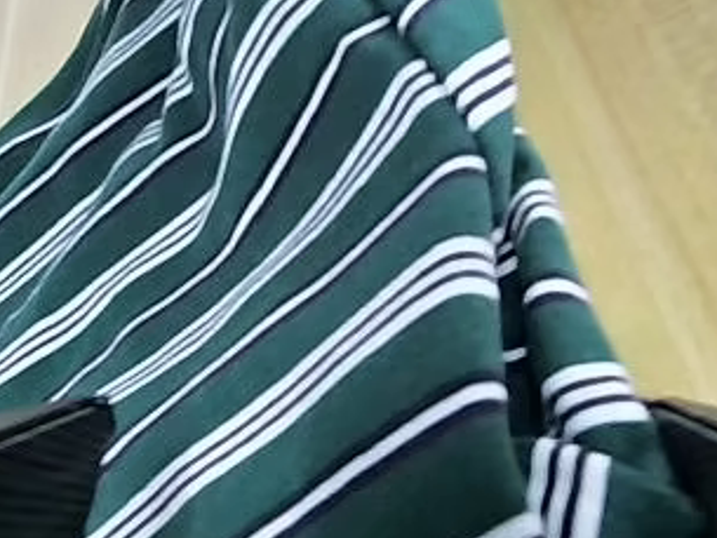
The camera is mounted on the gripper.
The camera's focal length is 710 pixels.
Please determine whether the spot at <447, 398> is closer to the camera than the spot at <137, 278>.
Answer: yes
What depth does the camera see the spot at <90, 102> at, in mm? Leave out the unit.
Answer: 222
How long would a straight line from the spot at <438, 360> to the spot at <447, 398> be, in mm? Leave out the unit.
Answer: 6
